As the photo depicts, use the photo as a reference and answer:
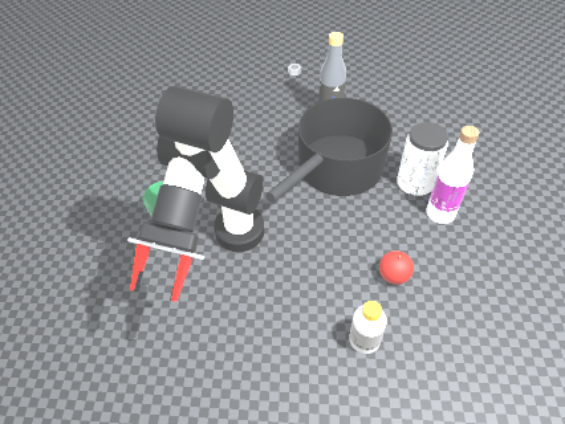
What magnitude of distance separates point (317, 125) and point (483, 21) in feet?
2.330

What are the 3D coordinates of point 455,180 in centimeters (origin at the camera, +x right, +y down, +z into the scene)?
(32.5, -5.9, 101.3)

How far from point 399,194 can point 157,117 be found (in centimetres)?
62.8

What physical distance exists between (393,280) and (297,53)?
79.0cm

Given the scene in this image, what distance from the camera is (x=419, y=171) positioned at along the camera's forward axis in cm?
110.0

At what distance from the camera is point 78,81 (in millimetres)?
1441

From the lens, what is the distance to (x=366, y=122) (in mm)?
1223

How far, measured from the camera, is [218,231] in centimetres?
106.3

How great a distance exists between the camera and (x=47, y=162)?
4.071 ft

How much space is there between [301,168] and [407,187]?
25.6 centimetres

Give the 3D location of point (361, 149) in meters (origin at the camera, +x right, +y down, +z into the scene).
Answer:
(0.186, -0.149, 1.251)

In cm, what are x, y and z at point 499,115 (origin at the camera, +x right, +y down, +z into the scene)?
(52.9, -23.6, 132.2)

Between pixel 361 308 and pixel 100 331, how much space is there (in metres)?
0.484

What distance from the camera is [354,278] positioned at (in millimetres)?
1032

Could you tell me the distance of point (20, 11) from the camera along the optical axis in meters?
1.688

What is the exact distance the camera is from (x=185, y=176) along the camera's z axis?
78.7cm

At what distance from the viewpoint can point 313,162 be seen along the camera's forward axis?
1067 mm
